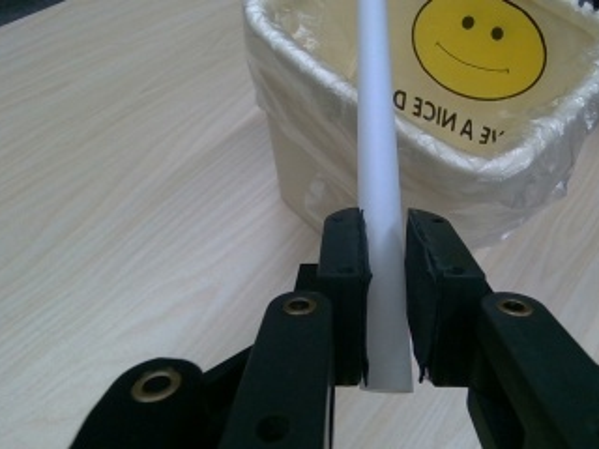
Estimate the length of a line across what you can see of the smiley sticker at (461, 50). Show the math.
Real size: about 8.6 cm
Opposite edges: (414, 50), (545, 50)
Size in the image = 545 - 414 = 131 px
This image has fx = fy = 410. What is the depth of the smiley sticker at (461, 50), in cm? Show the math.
Distance = focal length * real size / size in the image = 410 * 8.6 / 131 = 26.9 cm
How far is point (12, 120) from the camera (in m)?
0.333
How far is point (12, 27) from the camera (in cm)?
39.4
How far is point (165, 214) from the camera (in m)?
0.299
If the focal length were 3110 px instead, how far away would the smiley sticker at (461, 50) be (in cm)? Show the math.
Distance = focal length * real size / size in the image = 3110 * 8.6 / 131 = 204.2 cm
